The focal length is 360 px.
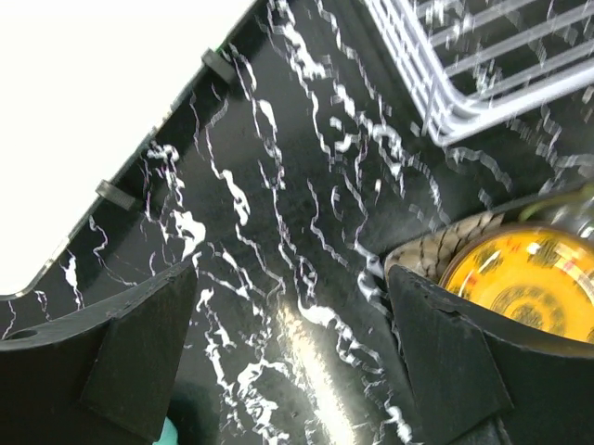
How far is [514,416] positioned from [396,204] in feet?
0.83

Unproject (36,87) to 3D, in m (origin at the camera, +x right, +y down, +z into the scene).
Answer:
(-0.204, -0.108, 0.279)

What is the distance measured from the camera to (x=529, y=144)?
0.986 ft

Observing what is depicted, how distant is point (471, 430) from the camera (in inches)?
3.26

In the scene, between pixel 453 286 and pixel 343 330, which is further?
pixel 343 330

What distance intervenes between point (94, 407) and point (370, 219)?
26.3cm

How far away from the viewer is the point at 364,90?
0.33 m

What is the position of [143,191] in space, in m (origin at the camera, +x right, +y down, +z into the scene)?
(-0.147, -0.033, 0.343)

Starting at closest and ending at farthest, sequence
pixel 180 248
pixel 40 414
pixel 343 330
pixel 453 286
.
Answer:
1. pixel 40 414
2. pixel 453 286
3. pixel 343 330
4. pixel 180 248

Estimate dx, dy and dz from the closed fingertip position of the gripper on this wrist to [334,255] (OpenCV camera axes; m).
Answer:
(0.033, 0.006, 0.163)

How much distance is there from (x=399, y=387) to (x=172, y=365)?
0.749 feet

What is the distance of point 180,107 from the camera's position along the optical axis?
1.140ft

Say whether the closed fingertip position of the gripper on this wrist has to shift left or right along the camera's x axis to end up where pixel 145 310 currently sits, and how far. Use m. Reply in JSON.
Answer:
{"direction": "left", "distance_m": 0.040}

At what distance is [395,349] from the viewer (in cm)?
29.7

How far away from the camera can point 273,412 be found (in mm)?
304

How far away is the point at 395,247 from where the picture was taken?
12.05 inches

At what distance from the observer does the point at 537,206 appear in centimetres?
27.3

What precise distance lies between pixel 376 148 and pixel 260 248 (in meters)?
0.14

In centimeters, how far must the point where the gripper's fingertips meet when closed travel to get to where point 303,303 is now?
16.9

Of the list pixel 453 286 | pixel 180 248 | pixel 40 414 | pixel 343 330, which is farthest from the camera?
pixel 180 248

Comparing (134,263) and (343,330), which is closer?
(343,330)

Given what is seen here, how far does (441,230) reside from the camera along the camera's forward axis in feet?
0.91

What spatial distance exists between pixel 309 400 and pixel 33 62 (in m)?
0.35

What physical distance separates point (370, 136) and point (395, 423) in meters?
0.24

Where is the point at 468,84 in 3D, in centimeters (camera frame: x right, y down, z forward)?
(14.8, -12.3, 31.3)

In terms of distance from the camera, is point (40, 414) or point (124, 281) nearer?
point (40, 414)

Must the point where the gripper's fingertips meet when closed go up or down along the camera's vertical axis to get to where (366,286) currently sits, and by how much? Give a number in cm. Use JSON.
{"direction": "down", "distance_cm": 3.2}
